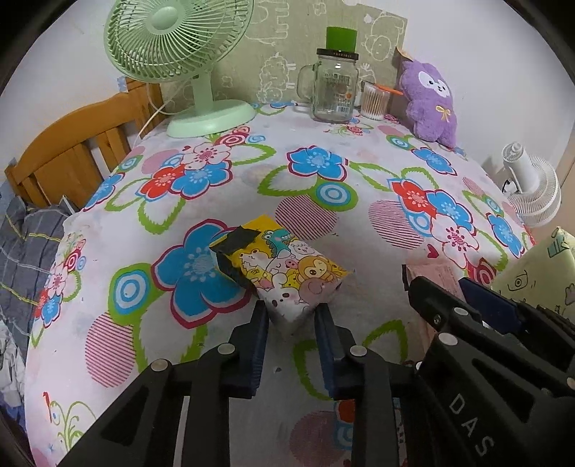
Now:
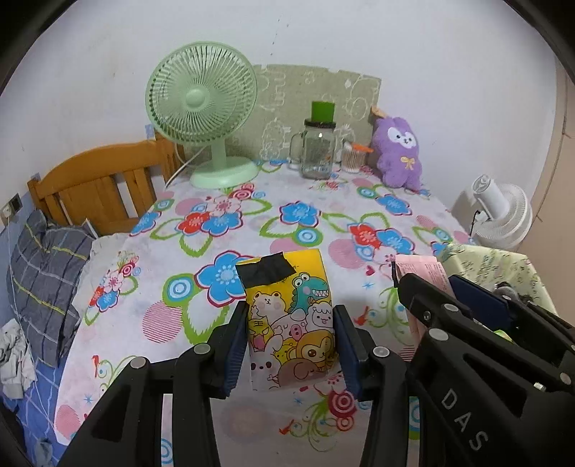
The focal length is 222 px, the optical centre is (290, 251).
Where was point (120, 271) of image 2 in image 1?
[65, 264]
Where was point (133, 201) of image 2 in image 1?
[108, 168]
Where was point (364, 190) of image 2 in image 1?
[395, 140]
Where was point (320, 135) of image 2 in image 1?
[338, 66]
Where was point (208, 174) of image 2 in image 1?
[189, 119]
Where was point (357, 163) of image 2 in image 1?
[380, 109]
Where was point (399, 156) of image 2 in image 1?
[434, 104]
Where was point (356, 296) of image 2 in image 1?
hidden
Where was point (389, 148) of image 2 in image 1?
[420, 94]
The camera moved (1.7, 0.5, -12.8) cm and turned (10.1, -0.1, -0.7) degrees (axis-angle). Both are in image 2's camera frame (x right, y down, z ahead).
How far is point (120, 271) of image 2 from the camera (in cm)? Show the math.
Same point in image 1: (65, 264)
Lens distortion: too large to triangulate
Depth ≈ 27.0 cm
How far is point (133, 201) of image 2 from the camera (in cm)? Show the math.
Same point in image 1: (108, 168)
Lens distortion: too large to triangulate
Depth ≈ 62.2 cm
